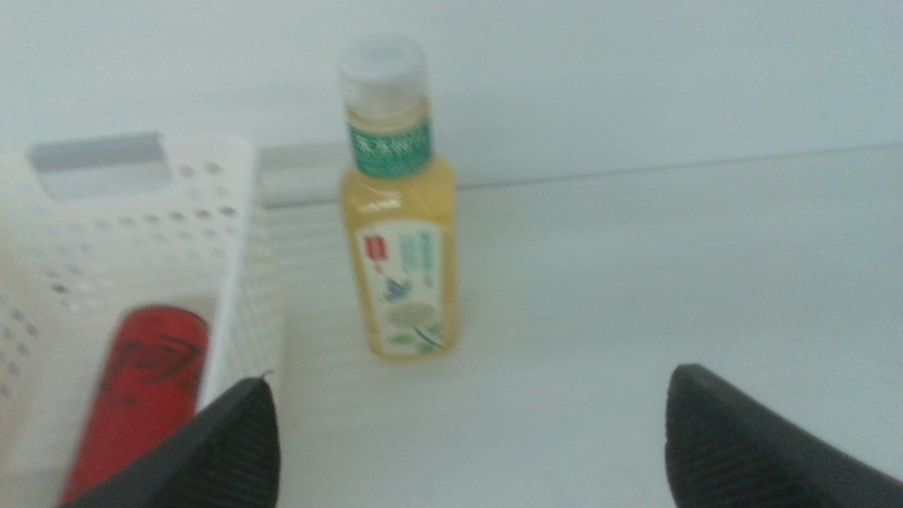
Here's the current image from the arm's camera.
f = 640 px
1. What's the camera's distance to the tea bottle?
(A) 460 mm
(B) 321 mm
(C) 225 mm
(B)
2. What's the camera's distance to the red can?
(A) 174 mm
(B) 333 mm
(B)
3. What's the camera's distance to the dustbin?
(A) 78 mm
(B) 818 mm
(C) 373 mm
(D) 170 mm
(C)
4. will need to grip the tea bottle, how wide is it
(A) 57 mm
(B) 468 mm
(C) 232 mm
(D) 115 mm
(A)
